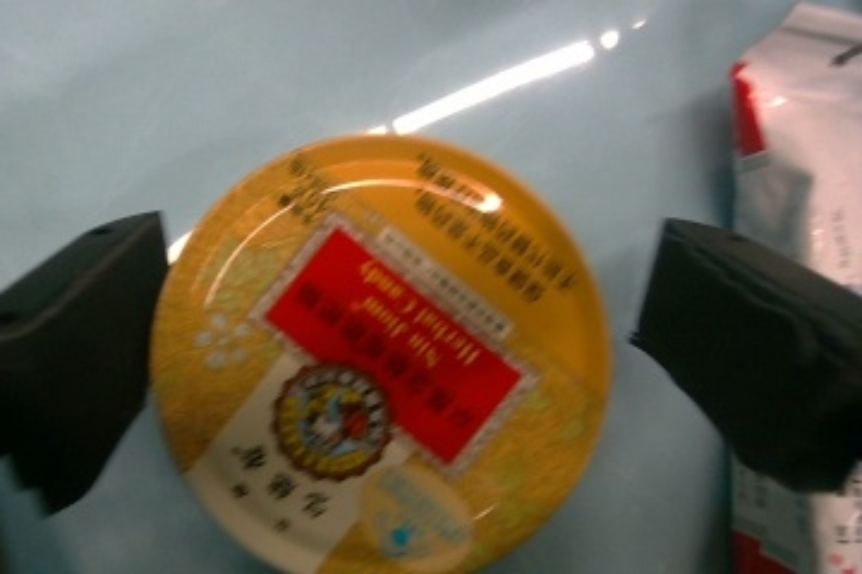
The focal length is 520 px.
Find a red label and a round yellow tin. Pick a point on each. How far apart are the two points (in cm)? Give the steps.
Red label: pixel (350, 312), depth ≈ 7.9 cm
Round yellow tin: pixel (381, 345), depth ≈ 7.9 cm
Difference across the image ≈ 0.7 cm
Depth difference = 7.9 - 7.9 = 0.0 cm
Distance = √(difference across the image² + depth difference²) = √(0.7² + 0.0²) = 0.7 cm
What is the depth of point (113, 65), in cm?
10.4
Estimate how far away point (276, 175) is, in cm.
7.9
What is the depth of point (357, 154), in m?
0.080
